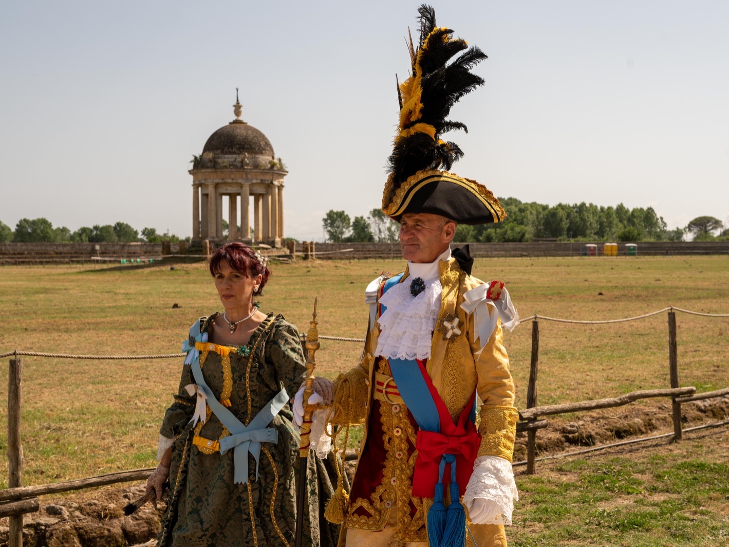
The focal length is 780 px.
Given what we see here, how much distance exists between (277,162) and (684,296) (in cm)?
2884

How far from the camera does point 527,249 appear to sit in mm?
61544

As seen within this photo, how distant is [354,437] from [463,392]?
4.35 m

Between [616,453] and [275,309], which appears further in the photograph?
[275,309]

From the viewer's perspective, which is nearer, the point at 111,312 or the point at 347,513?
the point at 347,513

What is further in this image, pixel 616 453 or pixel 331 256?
pixel 331 256

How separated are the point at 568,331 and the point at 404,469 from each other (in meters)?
12.3

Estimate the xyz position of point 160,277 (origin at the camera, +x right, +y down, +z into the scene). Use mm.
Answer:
(-8467, 160, 32460)

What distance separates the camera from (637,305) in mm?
19788

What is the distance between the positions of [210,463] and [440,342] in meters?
1.33

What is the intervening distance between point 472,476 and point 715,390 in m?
6.87

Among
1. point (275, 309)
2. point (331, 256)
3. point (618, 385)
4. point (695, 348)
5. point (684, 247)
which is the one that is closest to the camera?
point (618, 385)

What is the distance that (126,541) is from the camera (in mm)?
5338

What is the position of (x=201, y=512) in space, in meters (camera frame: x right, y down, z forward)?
(-0.73, 1.08, 3.53)

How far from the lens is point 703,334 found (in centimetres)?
1390

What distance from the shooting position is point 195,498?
11.7 feet

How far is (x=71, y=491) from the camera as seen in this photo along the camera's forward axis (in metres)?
5.36

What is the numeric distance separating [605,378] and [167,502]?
766 cm

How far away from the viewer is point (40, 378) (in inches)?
411

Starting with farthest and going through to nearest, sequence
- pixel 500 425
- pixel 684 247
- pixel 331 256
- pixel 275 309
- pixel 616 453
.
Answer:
pixel 684 247 > pixel 331 256 > pixel 275 309 > pixel 616 453 > pixel 500 425

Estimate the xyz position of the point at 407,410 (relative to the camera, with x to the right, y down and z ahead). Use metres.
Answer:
(0.17, 0.54, 3.07)

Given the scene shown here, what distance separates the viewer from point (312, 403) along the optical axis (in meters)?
3.10

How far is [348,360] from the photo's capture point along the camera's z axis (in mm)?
11484
